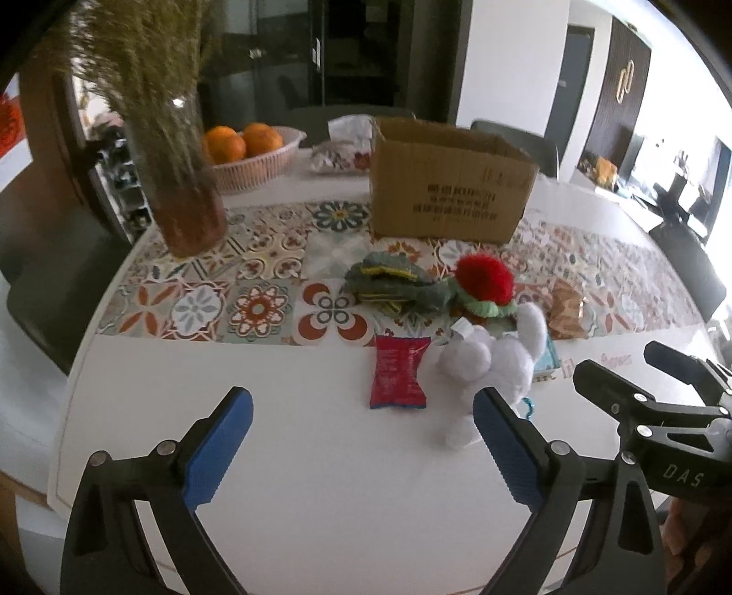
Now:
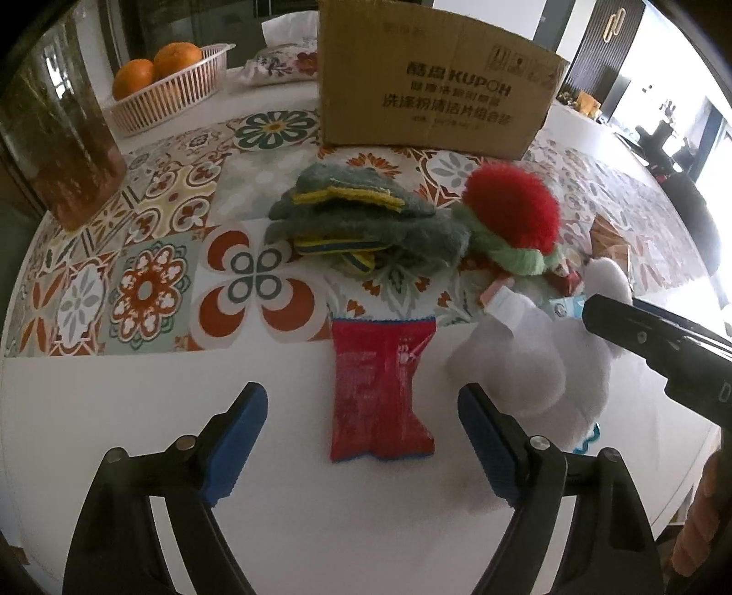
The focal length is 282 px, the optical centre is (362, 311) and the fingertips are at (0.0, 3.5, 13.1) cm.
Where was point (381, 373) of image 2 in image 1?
[400, 364]
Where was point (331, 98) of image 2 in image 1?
[379, 206]
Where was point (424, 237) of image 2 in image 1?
[426, 295]
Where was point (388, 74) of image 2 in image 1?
[415, 192]
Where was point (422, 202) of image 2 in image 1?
[428, 276]
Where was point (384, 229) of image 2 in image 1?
[407, 290]
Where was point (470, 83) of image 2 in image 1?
[467, 194]
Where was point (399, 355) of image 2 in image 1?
[410, 355]
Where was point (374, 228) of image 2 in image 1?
[402, 289]
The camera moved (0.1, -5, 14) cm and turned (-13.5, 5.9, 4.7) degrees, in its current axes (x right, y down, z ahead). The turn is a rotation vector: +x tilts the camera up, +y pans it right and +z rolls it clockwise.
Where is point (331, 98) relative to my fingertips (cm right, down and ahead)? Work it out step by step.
In image 1: (379, 206)
Lens distortion: too large to triangulate
Depth ≈ 18.6 cm
Right of the camera ≈ -2.6 cm
Down from the camera ≈ -17.8 cm
From the fingertips = (right, down, depth) − fingertips = (-2.6, -17.8, 18.6) − (0.0, 3.5, 13.1) = (-2.6, -21.3, 5.5) cm
Is that point where the fingertips would close? no
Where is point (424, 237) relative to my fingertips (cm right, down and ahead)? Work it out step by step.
In image 1: (426, 295)
Lens distortion: small
With the camera's turn undone = (426, 295) rotated by (13.5, -5.9, -4.7) degrees = (394, 223)
Parallax in x = 394 − 424 = -30 px
Pixels from centre = 394 − 362 = 32 px
Depth = (focal length × move right − pixels from centre × move ahead) ÷ parallax = (282 × 0.1 − 32 × 14) ÷ (-30) = (28.2 − 448) ÷ (-30) = -419.8 ÷ (-30) = 14.0 cm
Right of the camera ≈ 3.2 cm
Down from the camera ≈ -3.8 cm
From the fingertips = (right, down, depth) − fingertips = (3.2, -3.8, 14.0) − (0.0, 3.5, 13.1) = (3.2, -7.3, 0.9) cm
Is that point where the fingertips would close? no
